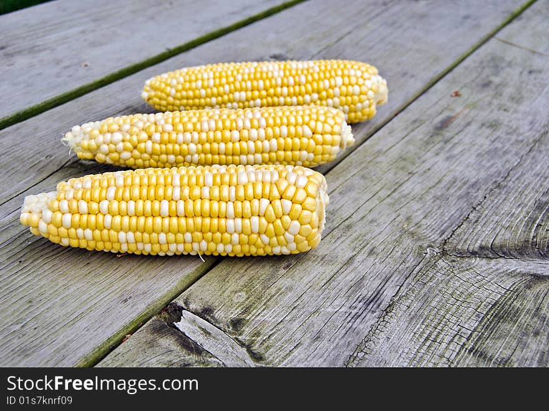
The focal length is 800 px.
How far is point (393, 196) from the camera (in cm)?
52.4
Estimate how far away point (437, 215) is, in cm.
50.9
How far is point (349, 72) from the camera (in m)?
0.586
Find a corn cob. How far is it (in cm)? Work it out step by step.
Position in the image: (184, 210)
Edges: (20, 217), (327, 203)
Span in the image = sqrt((327 - 20)**2 + (217 - 203)**2) = 307 px
Actual span ~ 17.5 cm
Depth = focal length * actual span / span in the image = 800 * 17.5 / 307 = 45.6 cm
